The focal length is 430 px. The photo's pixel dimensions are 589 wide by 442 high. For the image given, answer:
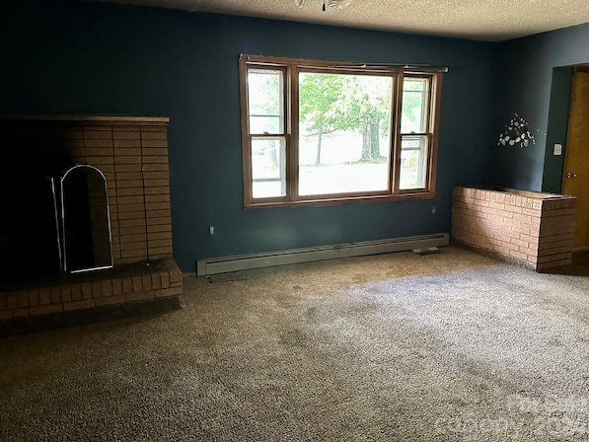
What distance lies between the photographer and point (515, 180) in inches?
196

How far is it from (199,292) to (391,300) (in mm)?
1587

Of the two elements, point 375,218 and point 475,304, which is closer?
point 475,304

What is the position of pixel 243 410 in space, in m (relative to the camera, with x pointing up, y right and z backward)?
(-0.91, -0.25, -2.08)

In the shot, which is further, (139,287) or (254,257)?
(254,257)

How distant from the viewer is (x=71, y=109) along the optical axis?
11.4 feet

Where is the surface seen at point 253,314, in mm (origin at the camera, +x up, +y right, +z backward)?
(-690, -307, -3202)

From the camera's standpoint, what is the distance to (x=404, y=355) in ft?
8.53

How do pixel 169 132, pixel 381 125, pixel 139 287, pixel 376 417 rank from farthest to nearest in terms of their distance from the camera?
pixel 381 125
pixel 169 132
pixel 139 287
pixel 376 417

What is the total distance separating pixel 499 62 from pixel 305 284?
3.59 m

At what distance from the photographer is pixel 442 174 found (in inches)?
199

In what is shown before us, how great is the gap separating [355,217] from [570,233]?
6.99 feet

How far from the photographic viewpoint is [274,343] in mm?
2749

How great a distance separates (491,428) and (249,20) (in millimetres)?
3634

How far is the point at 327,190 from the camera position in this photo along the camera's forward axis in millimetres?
4603

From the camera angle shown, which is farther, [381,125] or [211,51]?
[381,125]

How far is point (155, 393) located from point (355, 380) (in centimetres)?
105

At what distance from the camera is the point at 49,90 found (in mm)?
3403

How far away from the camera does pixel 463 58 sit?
16.1ft

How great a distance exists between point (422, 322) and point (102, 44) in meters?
3.32

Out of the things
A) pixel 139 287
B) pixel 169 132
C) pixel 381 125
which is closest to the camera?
pixel 139 287

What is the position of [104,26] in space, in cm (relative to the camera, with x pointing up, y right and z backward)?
(159, -155, -349)

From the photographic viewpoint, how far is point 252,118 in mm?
4138
